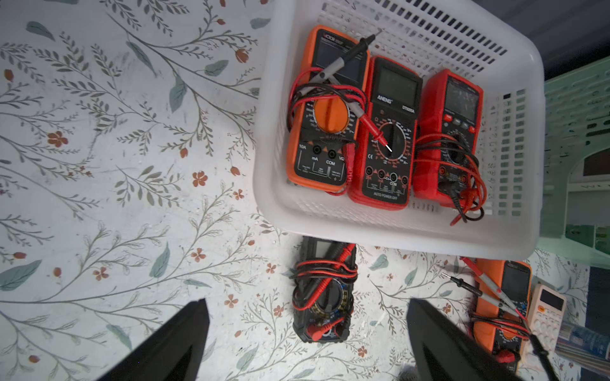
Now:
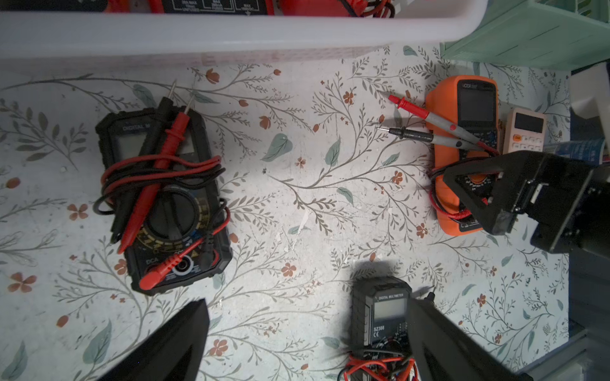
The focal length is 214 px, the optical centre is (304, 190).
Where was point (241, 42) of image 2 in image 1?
[424, 249]
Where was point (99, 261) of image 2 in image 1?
[268, 302]
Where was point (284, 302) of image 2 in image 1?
[353, 375]
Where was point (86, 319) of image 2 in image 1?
[248, 338]
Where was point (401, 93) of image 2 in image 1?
hidden
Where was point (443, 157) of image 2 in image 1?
[486, 309]
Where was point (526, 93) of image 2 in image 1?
[552, 273]
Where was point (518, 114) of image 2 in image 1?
[543, 290]
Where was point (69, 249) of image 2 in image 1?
[258, 289]
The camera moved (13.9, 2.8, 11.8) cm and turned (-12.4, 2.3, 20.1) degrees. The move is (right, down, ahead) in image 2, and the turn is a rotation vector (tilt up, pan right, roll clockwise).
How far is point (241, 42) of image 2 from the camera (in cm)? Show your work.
Match in image 1: (424, 249)
Lens distortion: small, but non-square pixels can throw off triangulation
Estimated depth ≈ 9.5 cm
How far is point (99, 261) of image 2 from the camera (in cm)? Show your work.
Match in image 1: (268, 302)
Lens distortion: small, but non-square pixels can throw off triangulation
Estimated depth ≈ 16.3 cm
